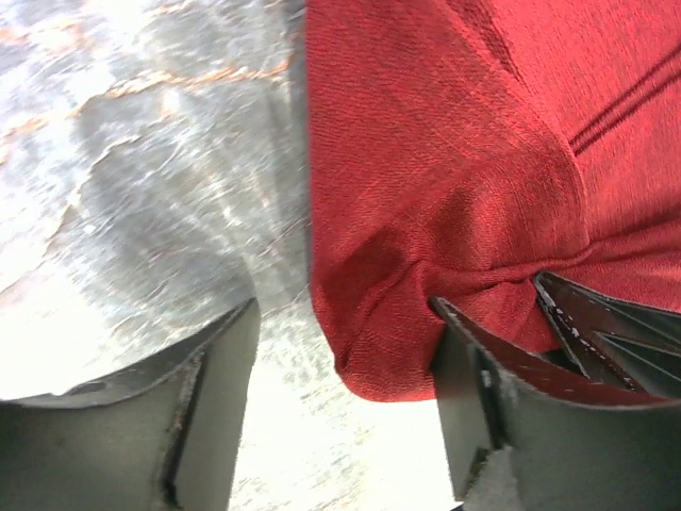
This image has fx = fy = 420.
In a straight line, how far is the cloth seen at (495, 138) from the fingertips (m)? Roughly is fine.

0.08

